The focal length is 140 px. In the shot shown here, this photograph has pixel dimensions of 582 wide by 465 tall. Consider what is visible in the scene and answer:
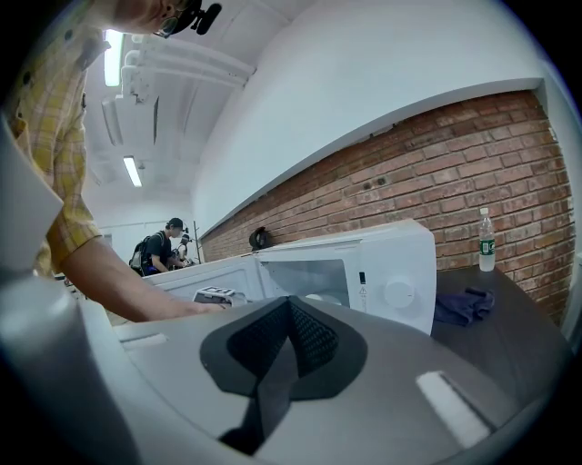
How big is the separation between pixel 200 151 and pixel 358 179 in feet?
10.386

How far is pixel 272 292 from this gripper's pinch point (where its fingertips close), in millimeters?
396

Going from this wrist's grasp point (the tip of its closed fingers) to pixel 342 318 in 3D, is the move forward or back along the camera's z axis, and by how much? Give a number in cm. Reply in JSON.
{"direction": "back", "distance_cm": 3.4}

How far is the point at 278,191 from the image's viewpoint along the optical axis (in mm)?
1064

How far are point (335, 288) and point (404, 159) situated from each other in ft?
2.138

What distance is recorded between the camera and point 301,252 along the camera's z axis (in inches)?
11.76

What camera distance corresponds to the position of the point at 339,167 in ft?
2.314

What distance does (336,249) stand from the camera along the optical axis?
0.240 metres

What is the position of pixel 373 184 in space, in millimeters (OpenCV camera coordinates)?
(400, -219, 603)

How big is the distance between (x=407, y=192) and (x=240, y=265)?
0.736 metres

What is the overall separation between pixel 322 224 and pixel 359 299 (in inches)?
25.04

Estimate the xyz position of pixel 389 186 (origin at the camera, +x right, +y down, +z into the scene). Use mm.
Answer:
(458, -201, 552)

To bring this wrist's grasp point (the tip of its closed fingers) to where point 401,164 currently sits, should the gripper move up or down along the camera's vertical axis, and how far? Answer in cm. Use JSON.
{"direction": "up", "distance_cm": 34.8}

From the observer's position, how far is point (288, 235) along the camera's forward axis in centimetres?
104.2

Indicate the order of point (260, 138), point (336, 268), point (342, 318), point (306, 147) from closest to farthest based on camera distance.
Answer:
point (342, 318) → point (336, 268) → point (306, 147) → point (260, 138)

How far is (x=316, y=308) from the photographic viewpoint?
8.6 centimetres

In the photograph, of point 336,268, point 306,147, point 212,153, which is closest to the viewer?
point 336,268

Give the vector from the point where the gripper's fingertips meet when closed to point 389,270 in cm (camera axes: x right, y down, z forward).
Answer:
(13.4, 0.0, 4.7)

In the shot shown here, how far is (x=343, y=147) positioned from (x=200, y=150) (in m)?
3.019

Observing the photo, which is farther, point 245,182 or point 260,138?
point 245,182

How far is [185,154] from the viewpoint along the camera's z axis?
2310 millimetres

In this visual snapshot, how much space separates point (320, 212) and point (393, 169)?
0.461 m

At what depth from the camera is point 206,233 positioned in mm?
2616

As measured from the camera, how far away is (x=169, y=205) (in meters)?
3.196

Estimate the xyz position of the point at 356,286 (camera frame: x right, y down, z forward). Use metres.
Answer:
(0.115, 0.102, 0.221)

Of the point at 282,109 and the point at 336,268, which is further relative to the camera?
the point at 282,109

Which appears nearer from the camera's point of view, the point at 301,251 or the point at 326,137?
the point at 301,251
